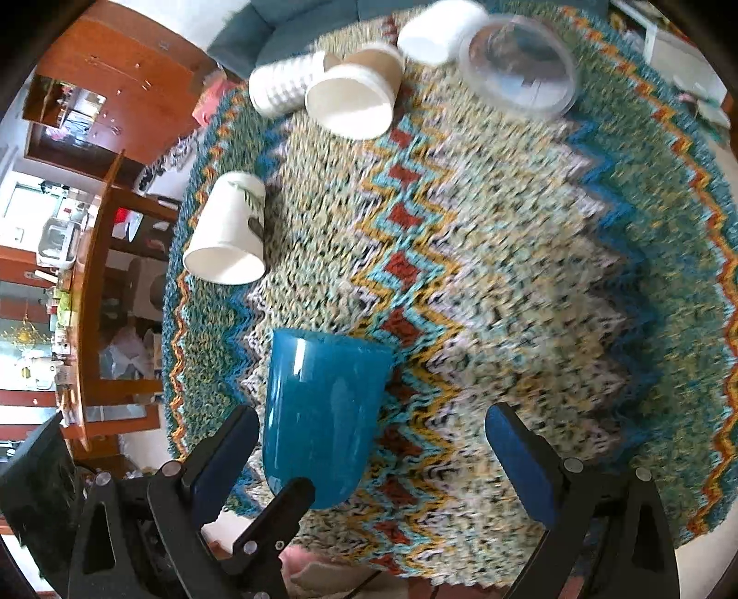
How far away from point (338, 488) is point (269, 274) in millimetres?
172

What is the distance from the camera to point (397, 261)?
0.590 ft

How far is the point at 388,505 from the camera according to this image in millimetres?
167

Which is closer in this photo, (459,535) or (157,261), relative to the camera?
(459,535)

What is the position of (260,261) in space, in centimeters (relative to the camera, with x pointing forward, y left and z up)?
(20.6, 8.8, 5.0)

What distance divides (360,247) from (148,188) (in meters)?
3.22

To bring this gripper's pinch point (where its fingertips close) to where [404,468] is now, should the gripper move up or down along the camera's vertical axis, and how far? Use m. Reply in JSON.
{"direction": "down", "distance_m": 0.056}

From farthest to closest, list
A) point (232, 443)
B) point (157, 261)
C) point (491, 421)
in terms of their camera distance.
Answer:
point (157, 261), point (491, 421), point (232, 443)

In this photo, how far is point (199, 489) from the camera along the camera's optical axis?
61 mm

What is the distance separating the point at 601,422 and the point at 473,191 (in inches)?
6.59

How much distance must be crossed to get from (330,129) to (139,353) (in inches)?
59.48

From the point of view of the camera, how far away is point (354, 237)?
0.20 m

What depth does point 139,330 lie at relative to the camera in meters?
1.08

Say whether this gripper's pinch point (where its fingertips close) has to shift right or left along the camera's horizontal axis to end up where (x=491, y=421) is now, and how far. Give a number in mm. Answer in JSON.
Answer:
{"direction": "right", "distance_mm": 48}

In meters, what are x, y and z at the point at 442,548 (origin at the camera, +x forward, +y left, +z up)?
(0.149, -0.048, -0.155)

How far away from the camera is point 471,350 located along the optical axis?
0.520ft

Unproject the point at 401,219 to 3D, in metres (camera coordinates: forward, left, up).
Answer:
(0.181, -0.019, 0.071)

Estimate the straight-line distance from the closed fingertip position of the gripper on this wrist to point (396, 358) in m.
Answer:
0.05

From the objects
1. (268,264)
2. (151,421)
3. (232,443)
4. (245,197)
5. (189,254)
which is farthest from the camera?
(151,421)

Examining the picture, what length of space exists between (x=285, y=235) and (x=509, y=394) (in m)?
0.20

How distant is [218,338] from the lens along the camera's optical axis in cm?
24.5

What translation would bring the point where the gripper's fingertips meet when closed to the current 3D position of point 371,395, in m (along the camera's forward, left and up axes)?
(0.008, 0.002, 0.002)

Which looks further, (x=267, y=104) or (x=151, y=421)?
(x=151, y=421)

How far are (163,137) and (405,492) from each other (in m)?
2.93

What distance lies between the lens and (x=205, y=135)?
32.5 centimetres

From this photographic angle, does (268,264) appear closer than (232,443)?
No

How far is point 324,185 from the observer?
0.21m
